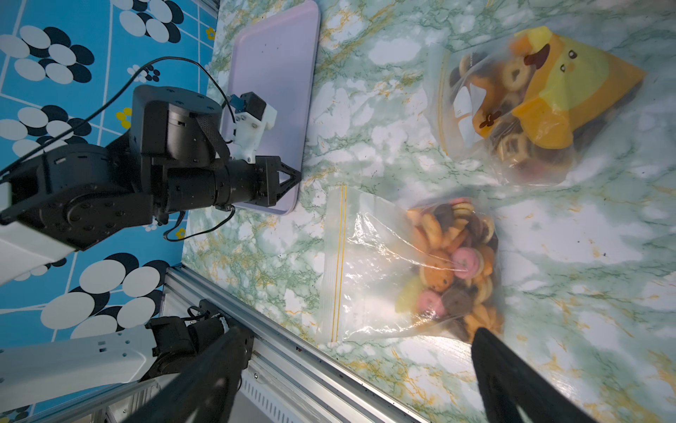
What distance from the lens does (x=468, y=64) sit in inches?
11.11

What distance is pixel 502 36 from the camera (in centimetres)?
28.5

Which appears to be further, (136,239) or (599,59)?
(136,239)

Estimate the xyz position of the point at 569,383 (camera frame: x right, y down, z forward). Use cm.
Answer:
(21.2, 16.1, 22.9)

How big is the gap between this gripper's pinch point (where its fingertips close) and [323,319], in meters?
0.304

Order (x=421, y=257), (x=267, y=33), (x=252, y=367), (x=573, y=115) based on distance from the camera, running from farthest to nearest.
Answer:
(x=267, y=33), (x=252, y=367), (x=421, y=257), (x=573, y=115)

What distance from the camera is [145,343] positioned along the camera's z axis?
0.394m

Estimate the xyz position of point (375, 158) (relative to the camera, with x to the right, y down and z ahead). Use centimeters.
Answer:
(3.6, -6.8, 35.4)

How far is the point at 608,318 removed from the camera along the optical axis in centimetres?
22.0

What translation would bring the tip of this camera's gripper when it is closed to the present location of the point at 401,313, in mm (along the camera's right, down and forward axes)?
(65, 79, 212)

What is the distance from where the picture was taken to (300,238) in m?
0.415

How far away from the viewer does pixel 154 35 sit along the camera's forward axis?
595 mm

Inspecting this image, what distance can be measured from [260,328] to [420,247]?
35.2 cm

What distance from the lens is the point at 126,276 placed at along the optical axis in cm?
60.7

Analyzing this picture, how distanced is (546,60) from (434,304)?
0.248m

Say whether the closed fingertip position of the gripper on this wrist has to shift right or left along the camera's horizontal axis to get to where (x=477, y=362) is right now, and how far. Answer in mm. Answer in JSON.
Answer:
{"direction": "right", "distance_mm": 49}

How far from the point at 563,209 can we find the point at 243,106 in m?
0.404

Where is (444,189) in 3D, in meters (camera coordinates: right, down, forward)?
(0.121, -0.022, 0.304)

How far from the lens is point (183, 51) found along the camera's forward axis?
25.59 inches

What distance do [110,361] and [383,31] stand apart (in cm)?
61.9

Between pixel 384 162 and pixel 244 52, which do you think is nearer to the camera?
pixel 384 162

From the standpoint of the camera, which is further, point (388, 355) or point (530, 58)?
point (388, 355)

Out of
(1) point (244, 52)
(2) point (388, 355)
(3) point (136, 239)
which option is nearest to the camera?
(2) point (388, 355)

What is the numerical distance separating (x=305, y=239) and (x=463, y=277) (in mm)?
254

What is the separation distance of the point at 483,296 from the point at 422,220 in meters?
0.098

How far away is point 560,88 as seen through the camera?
0.203 meters

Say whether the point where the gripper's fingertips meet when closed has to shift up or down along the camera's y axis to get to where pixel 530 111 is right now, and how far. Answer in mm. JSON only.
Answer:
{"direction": "up", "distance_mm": 133}
